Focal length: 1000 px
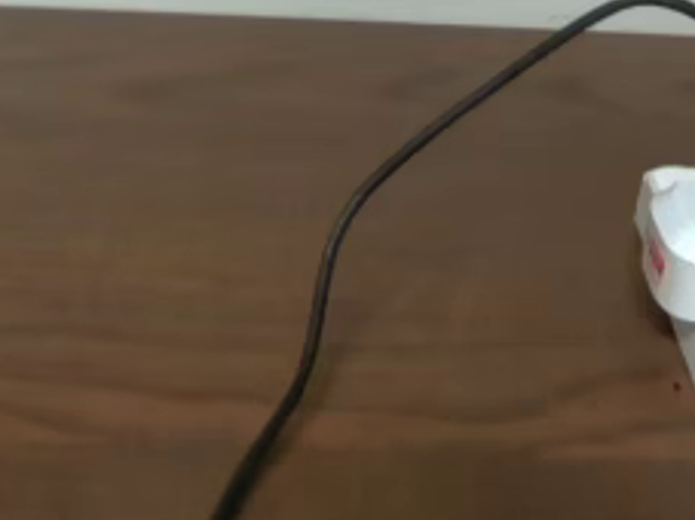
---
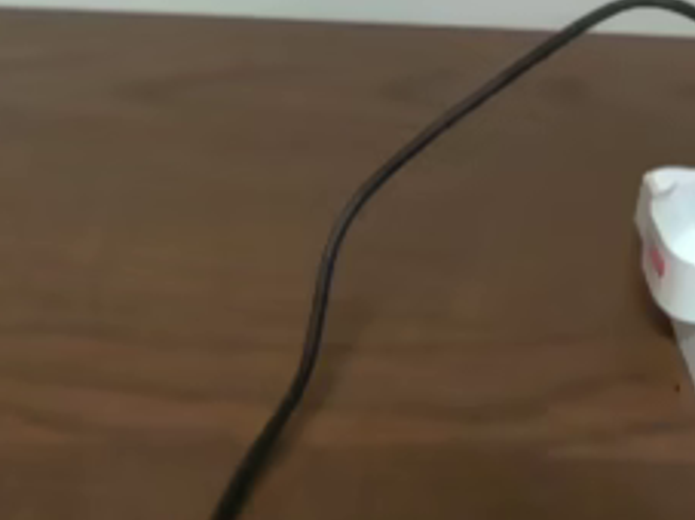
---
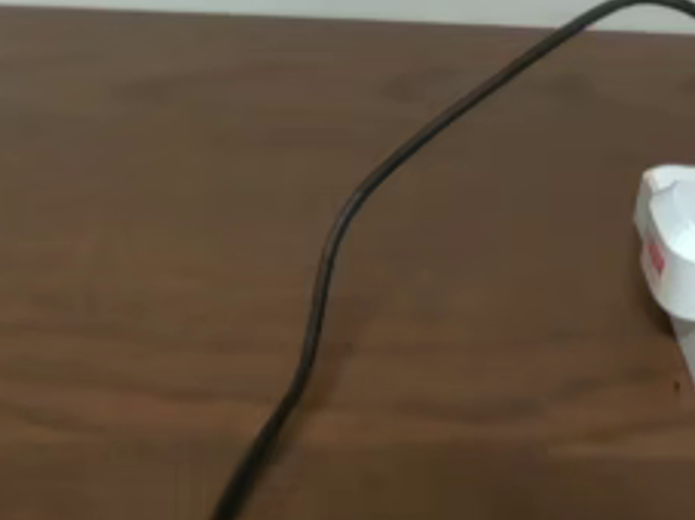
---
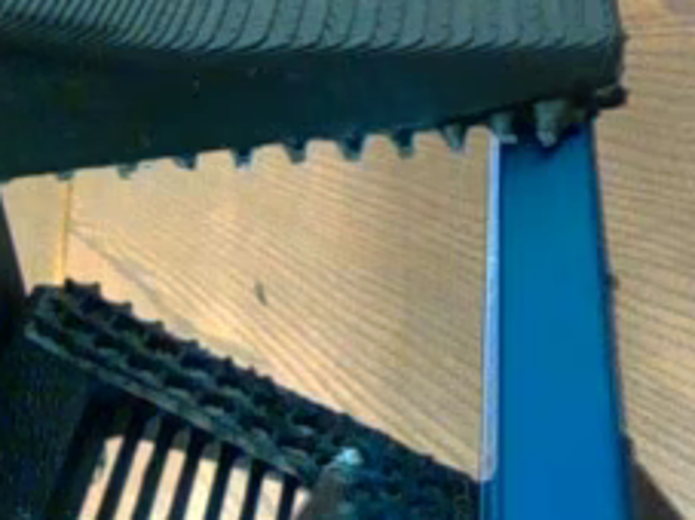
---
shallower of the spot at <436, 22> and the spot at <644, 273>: The spot at <436, 22>.
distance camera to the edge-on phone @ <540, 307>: 65 millimetres.
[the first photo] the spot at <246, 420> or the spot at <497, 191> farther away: The spot at <497, 191>.
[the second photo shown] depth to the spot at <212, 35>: 587 millimetres.
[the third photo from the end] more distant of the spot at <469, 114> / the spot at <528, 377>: The spot at <469, 114>.
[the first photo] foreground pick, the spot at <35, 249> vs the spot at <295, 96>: The spot at <35, 249>.
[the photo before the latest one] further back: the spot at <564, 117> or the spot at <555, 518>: The spot at <564, 117>.
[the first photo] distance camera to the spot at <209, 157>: 472 millimetres.
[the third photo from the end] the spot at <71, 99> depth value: 520 millimetres.
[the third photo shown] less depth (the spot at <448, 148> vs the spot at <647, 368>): The spot at <647, 368>.
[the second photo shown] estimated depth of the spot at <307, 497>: 308 millimetres.
